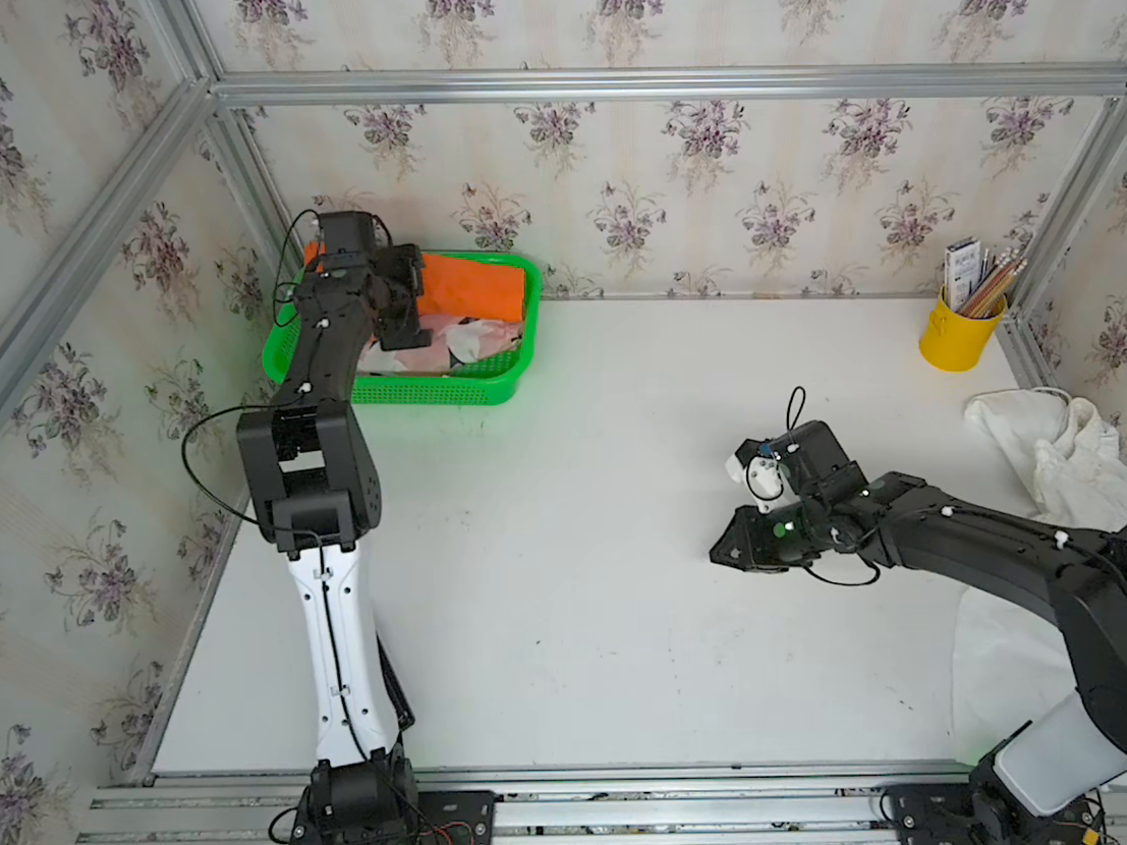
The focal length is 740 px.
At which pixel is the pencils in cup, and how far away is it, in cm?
(977, 279), 109.2 cm
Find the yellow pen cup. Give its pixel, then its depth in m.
(952, 341), 1.119 m
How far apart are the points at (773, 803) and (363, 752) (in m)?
0.411
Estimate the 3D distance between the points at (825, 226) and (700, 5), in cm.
40.6
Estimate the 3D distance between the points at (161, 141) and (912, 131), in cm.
95.9
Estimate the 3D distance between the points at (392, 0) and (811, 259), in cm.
71.5
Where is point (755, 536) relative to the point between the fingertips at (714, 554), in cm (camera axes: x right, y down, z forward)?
3.6, -4.2, -9.1
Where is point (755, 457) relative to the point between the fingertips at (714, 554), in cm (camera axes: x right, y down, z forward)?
4.3, -12.0, -4.3
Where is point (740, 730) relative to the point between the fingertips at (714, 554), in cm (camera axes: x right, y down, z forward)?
2.3, 18.0, -6.0
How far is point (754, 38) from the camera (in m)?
0.966
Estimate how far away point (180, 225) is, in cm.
92.0
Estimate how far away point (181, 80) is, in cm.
92.2
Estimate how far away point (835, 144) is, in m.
1.072
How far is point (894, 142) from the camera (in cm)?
107.4
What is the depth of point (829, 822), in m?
0.767
